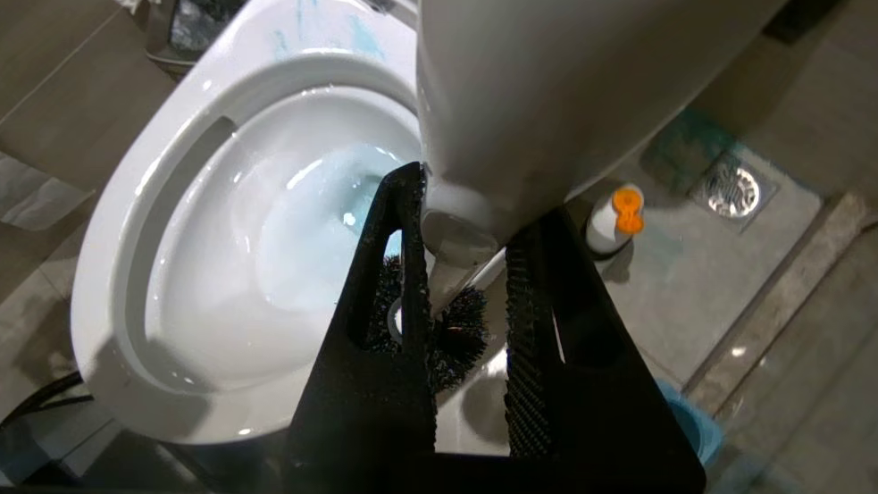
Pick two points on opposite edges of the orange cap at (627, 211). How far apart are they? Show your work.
Real size ~ 5.3 cm
Opposite edges: (626, 187), (629, 234)
Apparent size = sqrt((629 - 626)**2 + (234 - 187)**2) = 47 px
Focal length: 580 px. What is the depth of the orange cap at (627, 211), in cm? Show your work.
Depth = focal length * real size / apparent size = 580 * 5.3 / 47 = 65.4 cm
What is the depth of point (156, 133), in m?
0.61
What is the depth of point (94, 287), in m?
0.56
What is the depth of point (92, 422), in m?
0.71
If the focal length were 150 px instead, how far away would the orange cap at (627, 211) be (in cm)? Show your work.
Depth = focal length * real size / apparent size = 150 * 5.3 / 47 = 16.9 cm
